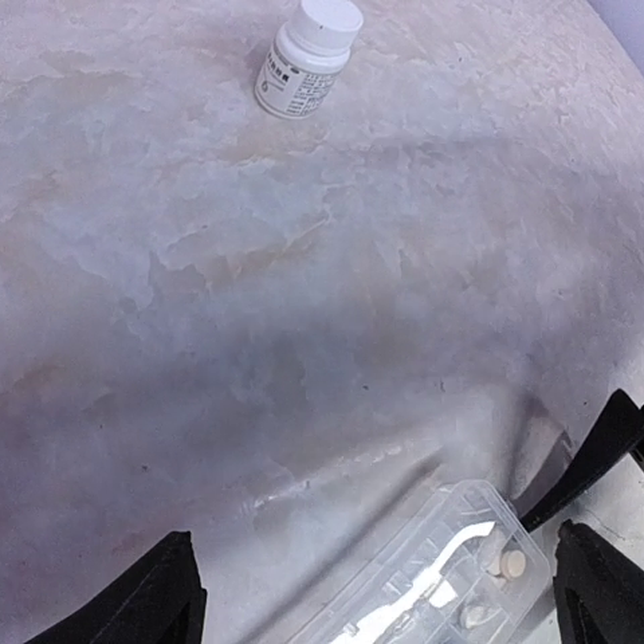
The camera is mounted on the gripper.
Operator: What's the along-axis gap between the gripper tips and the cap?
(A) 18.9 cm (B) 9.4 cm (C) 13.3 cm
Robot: C
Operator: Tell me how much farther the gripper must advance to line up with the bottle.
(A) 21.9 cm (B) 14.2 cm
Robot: B
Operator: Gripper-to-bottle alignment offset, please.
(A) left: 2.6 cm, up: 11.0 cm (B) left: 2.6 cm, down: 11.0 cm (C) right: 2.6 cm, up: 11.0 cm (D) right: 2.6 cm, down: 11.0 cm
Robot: A
